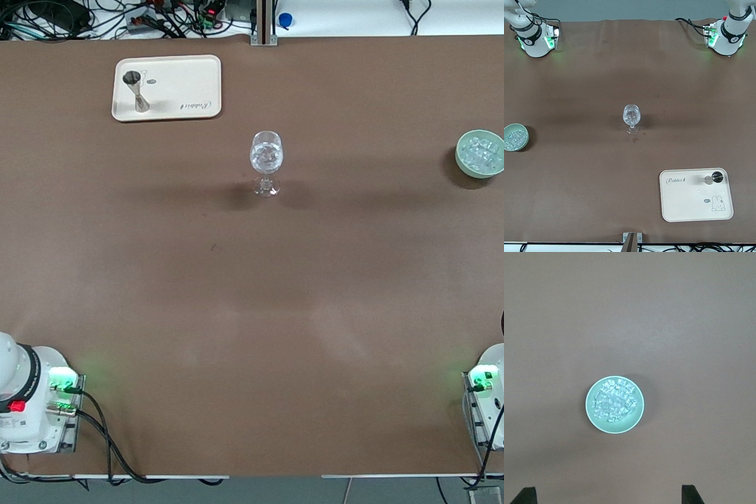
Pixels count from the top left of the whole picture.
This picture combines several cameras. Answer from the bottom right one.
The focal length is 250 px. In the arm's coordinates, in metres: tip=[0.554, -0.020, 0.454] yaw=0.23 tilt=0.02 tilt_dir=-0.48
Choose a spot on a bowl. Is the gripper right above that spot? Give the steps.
Bowl: at (615, 406)
Where the gripper would land: (616, 402)
Error right in the image ≈ -0.003 m
Error up in the image ≈ -0.008 m
Image right, in the arm's axes = (cos(yaw), sin(yaw)) = (cos(0.23), sin(0.23)) = (0.974, 0.228)
Image up, in the arm's axes = (-sin(yaw), cos(yaw)) = (-0.228, 0.974)
Move = error right * image right + error up * image up = -0.003 * (0.974, 0.228) + (-0.008) * (-0.228, 0.974) = (-0.001, -0.008) m
New position = tip + move = (0.554, -0.020) + (-0.001, -0.008) = (0.553, -0.028) m
Distance to move = sqrt((-0.001)^2 + (-0.008)^2) = 0.008 m
Lined up (within 0.02 m)? 0.008 < 0.02, so yes
